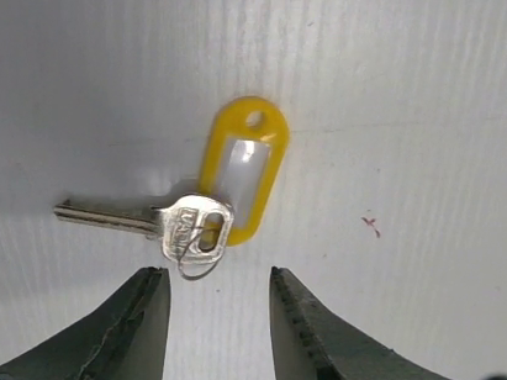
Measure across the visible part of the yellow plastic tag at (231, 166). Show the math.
Physical size ~ 2.3 cm
Edge pixels: (205, 157), (273, 181)
Apparent size = sqrt((273 - 205)**2 + (181 - 157)**2) = 72 px
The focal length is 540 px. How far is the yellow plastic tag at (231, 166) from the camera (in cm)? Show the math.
Distance from the camera = focal length * physical size / apparent size = 540 * 2.3 / 72 = 17.2 cm
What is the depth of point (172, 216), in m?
0.168
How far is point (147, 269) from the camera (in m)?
0.136
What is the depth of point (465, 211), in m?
0.193
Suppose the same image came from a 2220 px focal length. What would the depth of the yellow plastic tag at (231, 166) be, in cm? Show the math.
Distance from the camera = focal length * physical size / apparent size = 2220 * 2.3 / 72 = 70.9 cm
